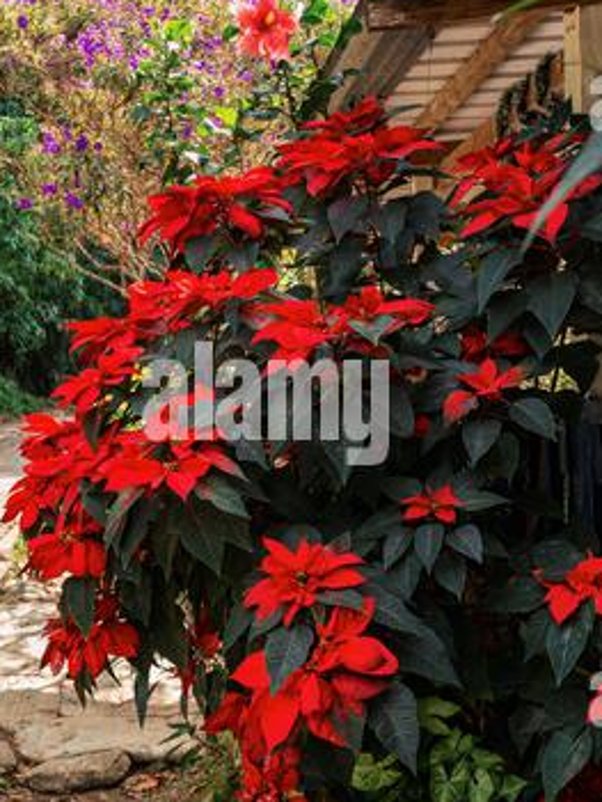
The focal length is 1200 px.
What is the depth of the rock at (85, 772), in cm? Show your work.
Edges: (25, 781), (132, 765)
Real size ≈ 31.0 cm
Size in the image = √((132 − 25)² + (781 − 765)²) = 108 px
Distance = focal length × real size / size in the image = 1200 × 31.0 / 108 = 344.4 cm
